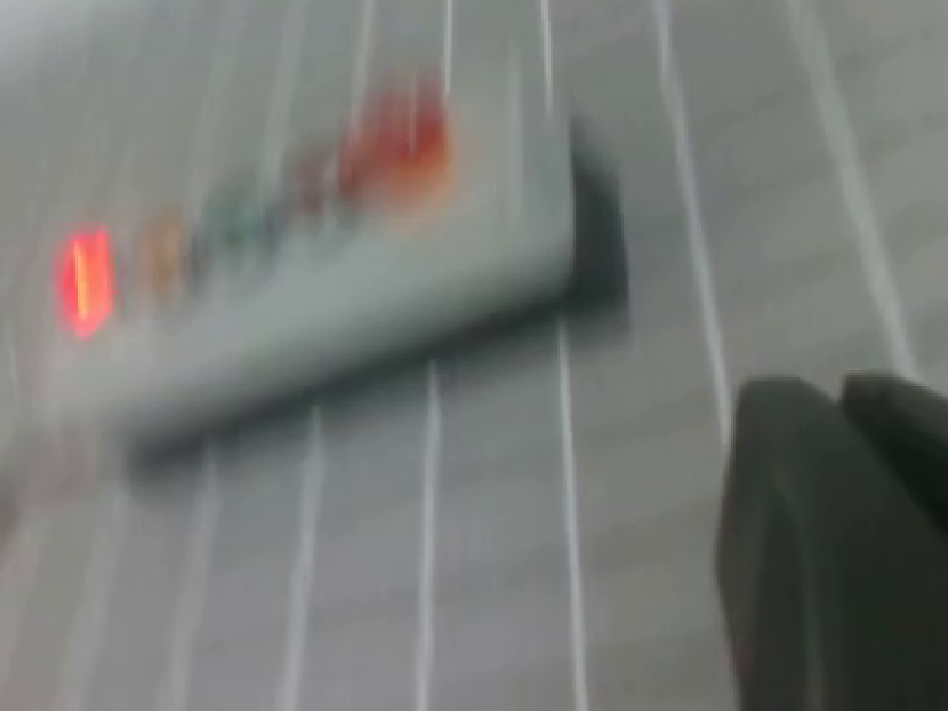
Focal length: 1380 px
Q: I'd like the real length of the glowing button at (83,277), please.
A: roughly 1.6 in
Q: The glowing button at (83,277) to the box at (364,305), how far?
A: roughly 4.3 in
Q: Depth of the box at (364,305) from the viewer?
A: roughly 17.2 in
